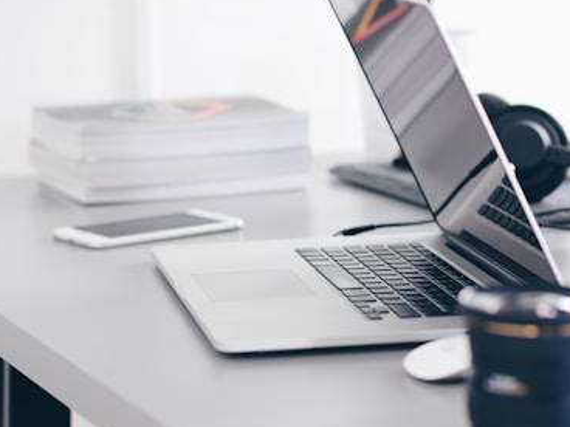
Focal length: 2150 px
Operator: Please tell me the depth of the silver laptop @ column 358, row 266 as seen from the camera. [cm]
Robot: 170.2 centimeters.
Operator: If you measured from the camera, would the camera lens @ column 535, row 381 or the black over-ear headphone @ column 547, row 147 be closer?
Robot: The camera lens.
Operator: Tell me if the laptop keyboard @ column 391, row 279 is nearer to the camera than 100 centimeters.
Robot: No.
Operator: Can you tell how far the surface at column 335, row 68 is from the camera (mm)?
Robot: 2700 millimeters.
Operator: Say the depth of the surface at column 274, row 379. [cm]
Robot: 144.0 centimeters.
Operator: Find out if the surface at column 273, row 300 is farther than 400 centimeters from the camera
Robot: No.
